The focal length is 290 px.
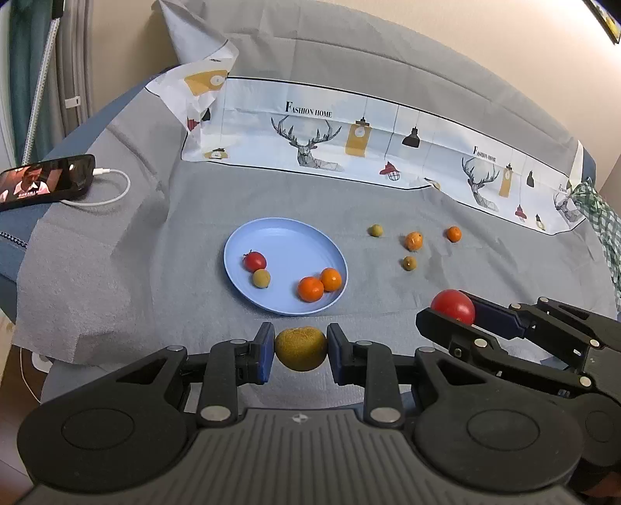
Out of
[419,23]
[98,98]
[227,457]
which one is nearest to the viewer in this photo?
[227,457]

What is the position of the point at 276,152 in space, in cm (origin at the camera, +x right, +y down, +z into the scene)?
(-6.8, -27.3, 70.2)

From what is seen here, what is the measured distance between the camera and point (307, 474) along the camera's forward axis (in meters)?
0.042

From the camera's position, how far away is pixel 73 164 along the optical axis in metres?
0.254

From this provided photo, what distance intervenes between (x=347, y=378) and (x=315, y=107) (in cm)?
73.5

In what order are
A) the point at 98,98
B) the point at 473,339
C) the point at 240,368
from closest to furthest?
the point at 240,368, the point at 473,339, the point at 98,98

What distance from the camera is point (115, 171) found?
0.907 ft

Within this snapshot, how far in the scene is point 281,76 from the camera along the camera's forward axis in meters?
0.624

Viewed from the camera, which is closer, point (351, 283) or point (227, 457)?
point (227, 457)

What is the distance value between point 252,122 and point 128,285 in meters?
0.581

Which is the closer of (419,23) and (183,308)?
(183,308)

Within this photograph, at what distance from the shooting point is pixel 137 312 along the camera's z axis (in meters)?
0.255

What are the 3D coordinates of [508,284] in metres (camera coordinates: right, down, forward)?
(0.492, 0.060, 0.567)

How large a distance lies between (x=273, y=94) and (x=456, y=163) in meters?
0.598

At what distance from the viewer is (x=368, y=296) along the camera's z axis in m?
0.457

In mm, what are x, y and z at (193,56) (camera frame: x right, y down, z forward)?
(-263, -482, 529)

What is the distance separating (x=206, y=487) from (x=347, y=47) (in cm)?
81.2

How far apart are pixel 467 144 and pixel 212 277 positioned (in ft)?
2.758

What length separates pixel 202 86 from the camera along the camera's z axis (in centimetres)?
55.6

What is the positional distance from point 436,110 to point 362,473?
2.931ft

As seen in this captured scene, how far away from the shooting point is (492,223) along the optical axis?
0.757 m

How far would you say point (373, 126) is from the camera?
2.396 feet
